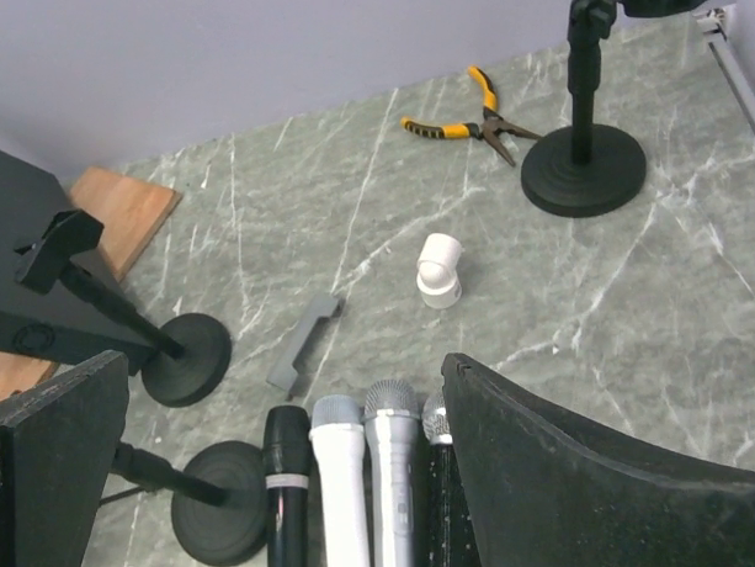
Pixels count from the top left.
[request] State the distance between the gripper fingertips and the black microphone seen at (287, 425). I need it in cm. Answer in JSON.
[reply] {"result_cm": 33.4}
